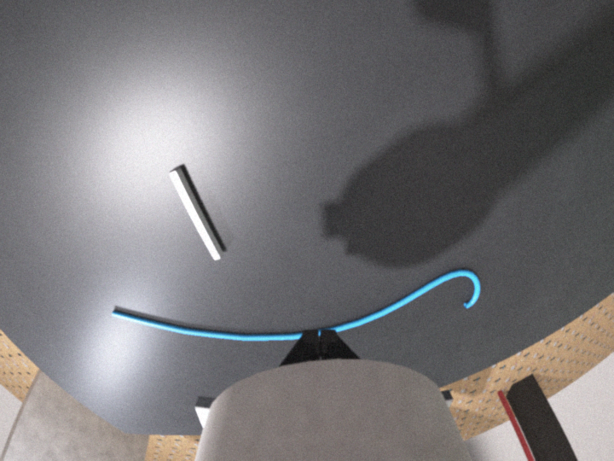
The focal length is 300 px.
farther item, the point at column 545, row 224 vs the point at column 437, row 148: point at column 545, row 224
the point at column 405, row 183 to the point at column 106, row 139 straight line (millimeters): 181
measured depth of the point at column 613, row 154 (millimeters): 162
